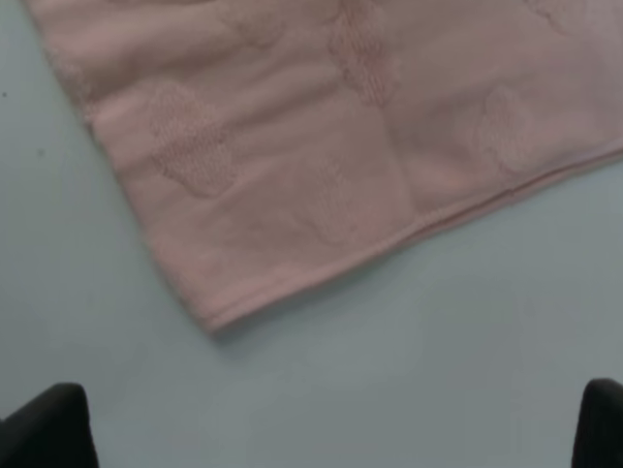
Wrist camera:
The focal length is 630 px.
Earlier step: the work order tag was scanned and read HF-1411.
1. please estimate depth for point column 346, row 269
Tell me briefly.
28.8 centimeters from the camera.
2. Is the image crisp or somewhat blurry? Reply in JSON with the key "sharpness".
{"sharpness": "somewhat blurry"}
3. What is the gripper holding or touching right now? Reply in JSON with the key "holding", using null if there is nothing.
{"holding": null}
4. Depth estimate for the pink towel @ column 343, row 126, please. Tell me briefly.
I'd estimate 27.8 centimeters.
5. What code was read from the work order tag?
The work order tag read HF-1411.
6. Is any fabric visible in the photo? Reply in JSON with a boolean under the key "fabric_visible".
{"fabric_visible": true}
